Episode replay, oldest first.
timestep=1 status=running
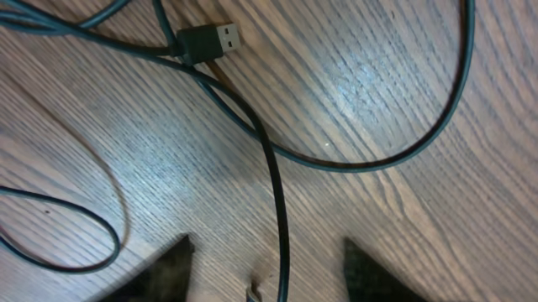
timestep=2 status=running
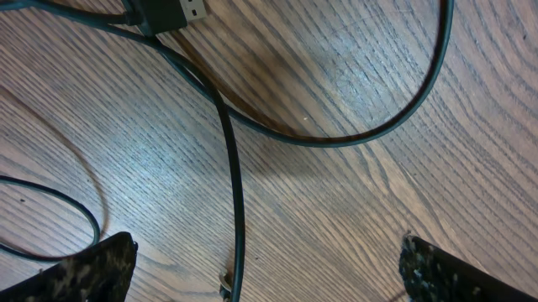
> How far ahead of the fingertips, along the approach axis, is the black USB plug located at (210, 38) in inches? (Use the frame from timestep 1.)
Approximately 2.5 inches.
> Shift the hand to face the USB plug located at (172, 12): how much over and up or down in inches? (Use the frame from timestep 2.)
1.6 inches to the left, 2.9 inches up.
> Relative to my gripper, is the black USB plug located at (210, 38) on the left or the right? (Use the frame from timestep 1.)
Left.
